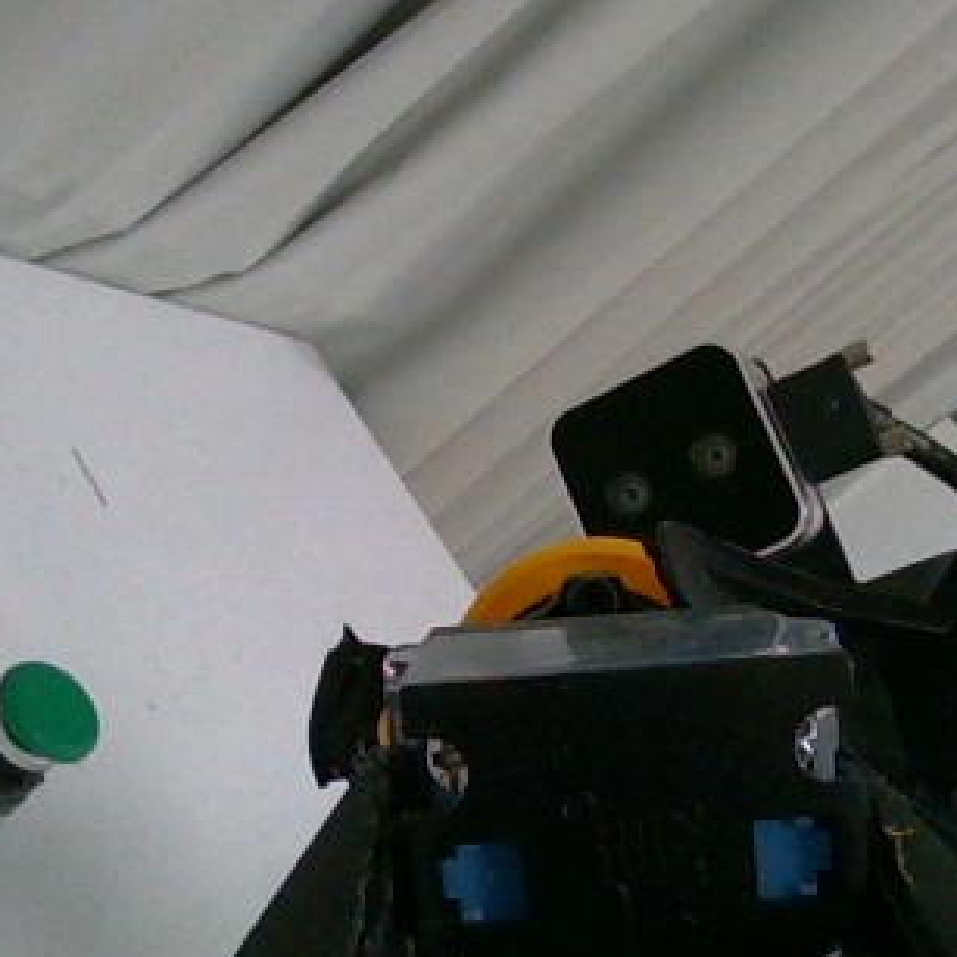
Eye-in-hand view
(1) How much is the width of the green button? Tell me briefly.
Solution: My estimate is 36 millimeters.
